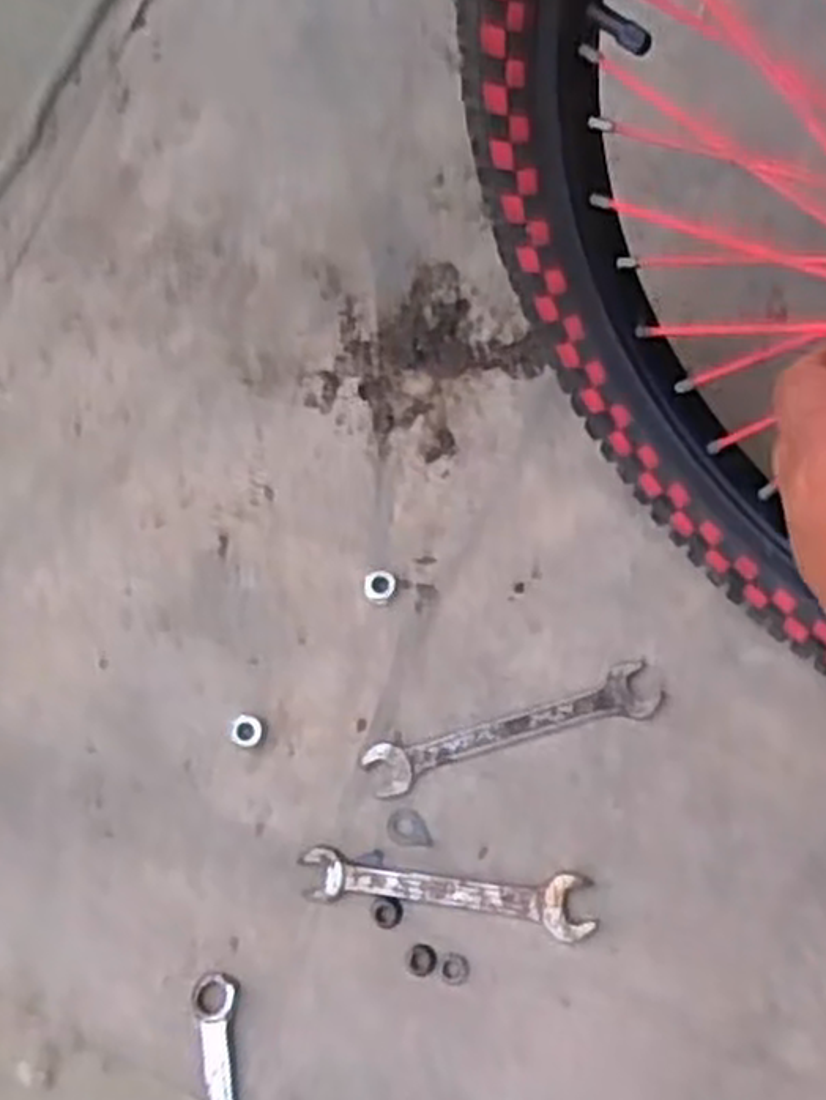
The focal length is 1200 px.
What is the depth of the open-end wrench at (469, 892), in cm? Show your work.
Edge pixels: (313, 888), (597, 920)
Actual size across the line of sight ~ 14.6 cm
Apparent size = sqrt((597 - 313)**2 + (920 - 888)**2) = 286 px
Distance from the camera = focal length * actual size / apparent size = 1200 * 14.6 / 286 = 61.3 cm
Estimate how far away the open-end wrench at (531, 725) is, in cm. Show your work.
Edge pixels: (370, 779), (660, 685)
Actual size across the line of sight ~ 16.0 cm
Apparent size = sqrt((660 - 370)**2 + (779 - 685)**2) = 305 px
Distance from the camera = focal length * actual size / apparent size = 1200 * 16.0 / 305 = 63.0 cm
